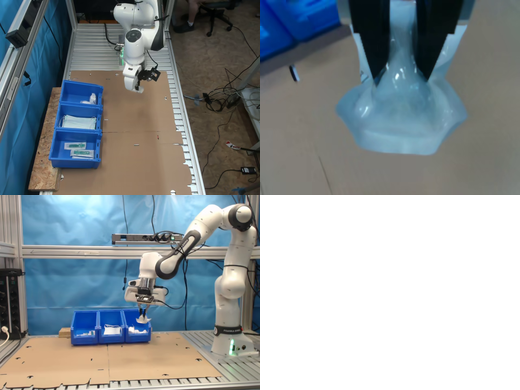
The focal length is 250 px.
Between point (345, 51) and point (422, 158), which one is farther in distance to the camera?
point (345, 51)

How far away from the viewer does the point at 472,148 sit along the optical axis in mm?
282

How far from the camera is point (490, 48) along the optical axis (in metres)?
0.33

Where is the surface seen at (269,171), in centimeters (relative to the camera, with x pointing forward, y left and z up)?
(28.7, 13.8, -8.5)

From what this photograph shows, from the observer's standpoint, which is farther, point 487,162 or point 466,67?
point 466,67

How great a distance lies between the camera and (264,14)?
0.28 metres

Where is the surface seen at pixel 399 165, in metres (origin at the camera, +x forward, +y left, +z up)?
(0.281, -0.009, -0.077)

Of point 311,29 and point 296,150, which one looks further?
point 311,29

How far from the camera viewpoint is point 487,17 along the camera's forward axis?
350 millimetres

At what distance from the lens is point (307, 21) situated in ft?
1.07

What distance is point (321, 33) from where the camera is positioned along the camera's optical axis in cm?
35.7

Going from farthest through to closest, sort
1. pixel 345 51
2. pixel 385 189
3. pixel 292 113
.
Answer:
pixel 345 51
pixel 292 113
pixel 385 189

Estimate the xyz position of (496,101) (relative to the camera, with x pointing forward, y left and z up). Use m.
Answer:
(0.303, -0.126, -0.005)

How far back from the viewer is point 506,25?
344 mm

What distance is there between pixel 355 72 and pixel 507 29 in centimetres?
21.1

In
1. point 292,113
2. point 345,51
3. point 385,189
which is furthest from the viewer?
point 345,51

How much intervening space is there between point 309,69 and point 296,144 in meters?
0.10

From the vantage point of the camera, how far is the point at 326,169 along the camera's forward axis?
28.4cm

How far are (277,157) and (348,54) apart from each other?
0.15 metres

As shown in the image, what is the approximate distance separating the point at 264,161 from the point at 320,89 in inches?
4.13

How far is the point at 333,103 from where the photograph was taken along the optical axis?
1.032 ft

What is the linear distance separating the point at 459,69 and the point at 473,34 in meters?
0.06

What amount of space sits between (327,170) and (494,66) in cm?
24.0
